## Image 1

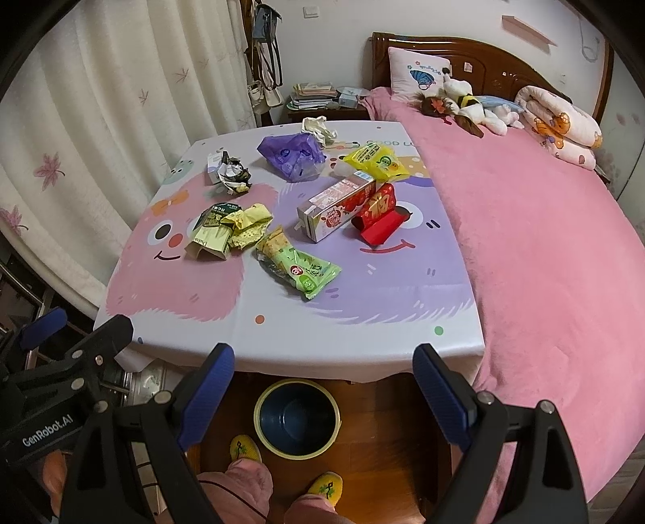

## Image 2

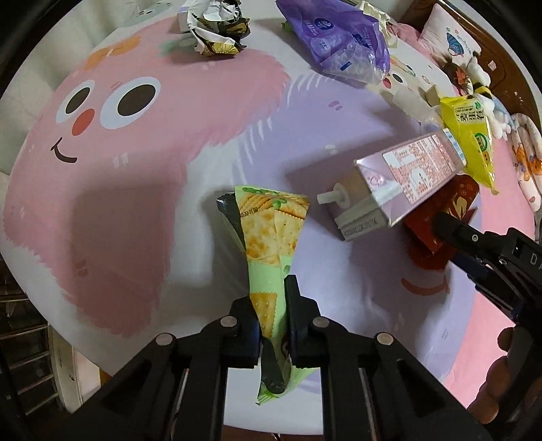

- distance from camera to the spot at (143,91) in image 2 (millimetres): 134
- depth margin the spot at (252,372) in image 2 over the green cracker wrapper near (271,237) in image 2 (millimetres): 20
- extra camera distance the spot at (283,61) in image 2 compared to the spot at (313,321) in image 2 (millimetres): 83
